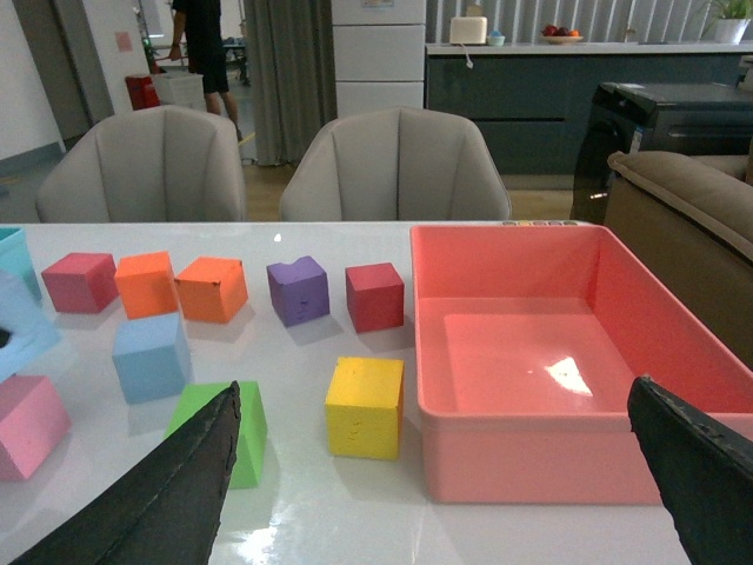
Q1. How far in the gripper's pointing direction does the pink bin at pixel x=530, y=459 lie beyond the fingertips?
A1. The fingertips would draw even with the pink bin at pixel x=530, y=459 after a forward move of 14.7 cm.

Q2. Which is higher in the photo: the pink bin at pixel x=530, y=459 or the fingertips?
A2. In the photo, the fingertips appear higher than the pink bin at pixel x=530, y=459.

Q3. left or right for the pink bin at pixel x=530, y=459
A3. The side of the gripper that the pink bin at pixel x=530, y=459 is on is the right.

